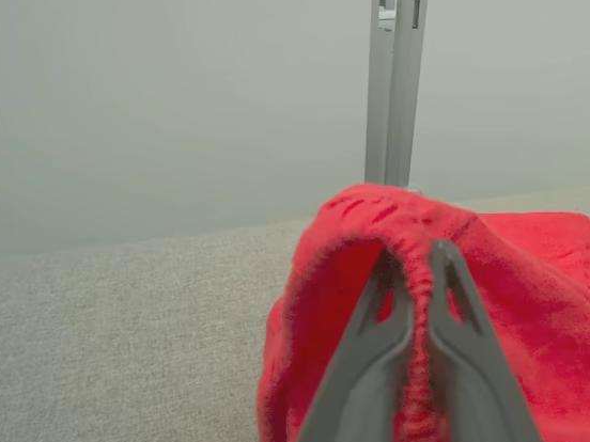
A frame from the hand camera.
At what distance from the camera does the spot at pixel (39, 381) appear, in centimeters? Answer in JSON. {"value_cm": 27.2}
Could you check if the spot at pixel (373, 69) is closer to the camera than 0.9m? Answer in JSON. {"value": true}
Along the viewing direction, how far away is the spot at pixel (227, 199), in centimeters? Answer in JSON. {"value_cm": 70.0}
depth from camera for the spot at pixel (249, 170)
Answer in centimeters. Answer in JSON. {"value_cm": 69.0}
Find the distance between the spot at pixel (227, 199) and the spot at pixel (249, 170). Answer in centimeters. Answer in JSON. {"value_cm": 4.8}
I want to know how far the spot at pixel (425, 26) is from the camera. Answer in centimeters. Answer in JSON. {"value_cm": 65.5}
